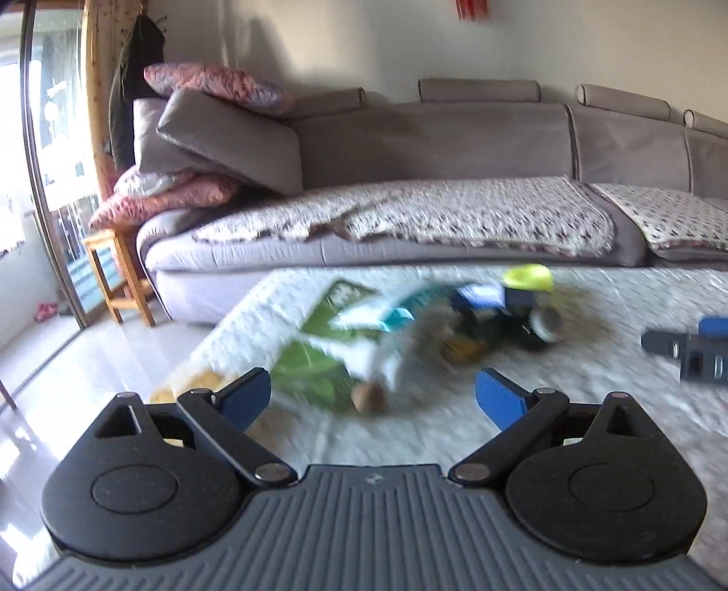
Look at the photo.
The spot at pixel (201,77) sits 813 mm from the camera.
The spot at pixel (310,194) has a depth from the camera of 1095 mm.
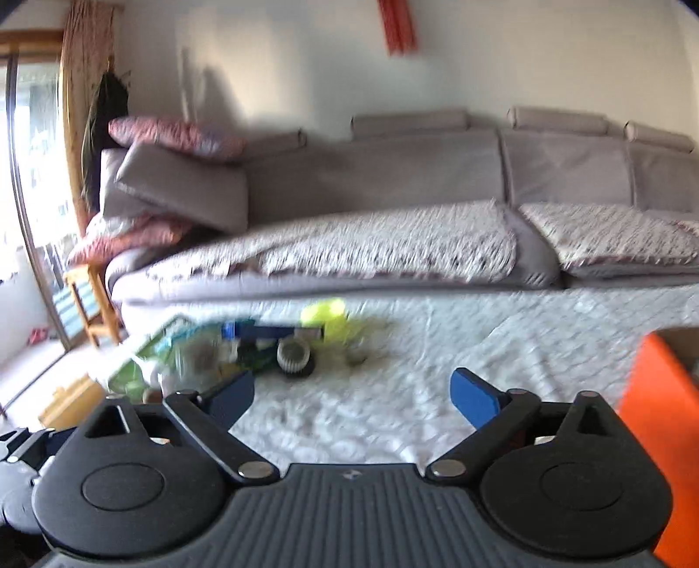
The spot at pixel (491,347) sits 271 mm from the camera.
The spot at pixel (497,430) has a depth from the camera of 70 mm.
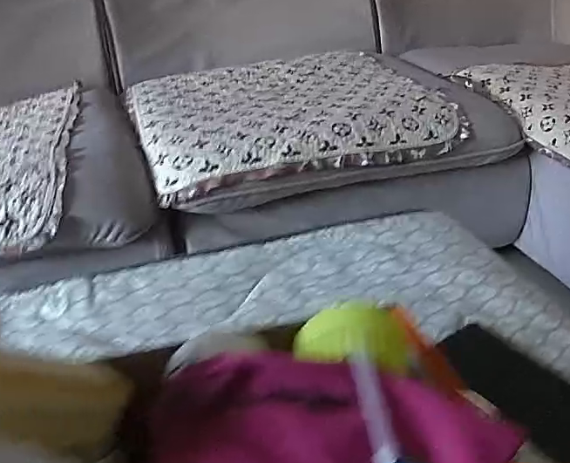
The spot at pixel (462,68) sits 1251 mm from the camera.
The spot at pixel (158,315) has a depth from the camera of 448 mm.
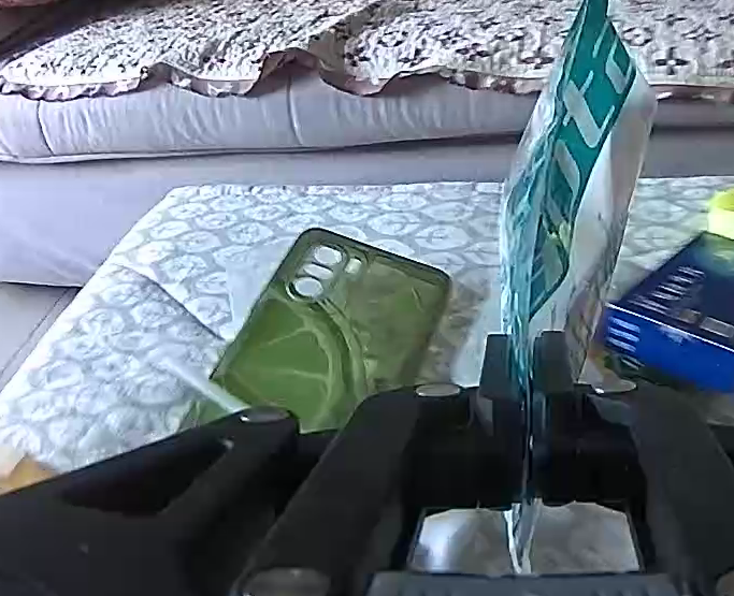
The spot at pixel (418,156) sits 716 mm from the camera.
The spot at pixel (209,295) has a depth from the camera of 343 mm.
